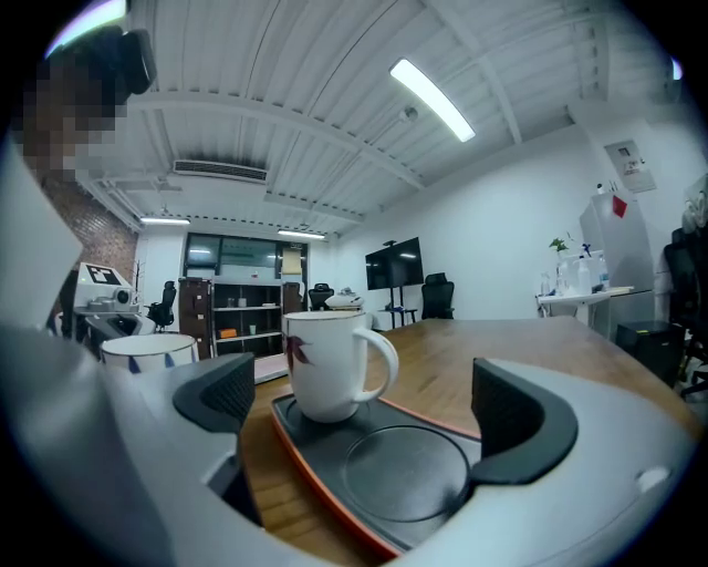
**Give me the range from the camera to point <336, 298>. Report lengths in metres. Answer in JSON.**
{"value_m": 2.820}

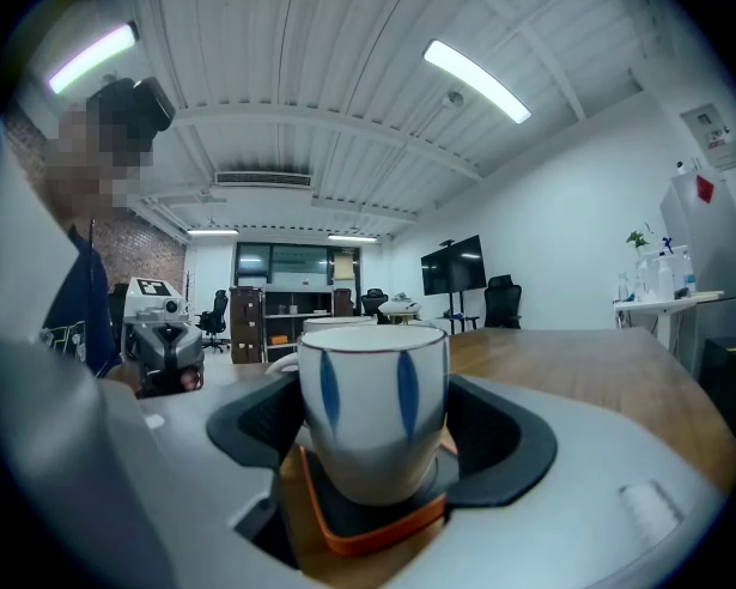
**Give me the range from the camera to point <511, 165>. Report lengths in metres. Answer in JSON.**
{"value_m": 1.805}

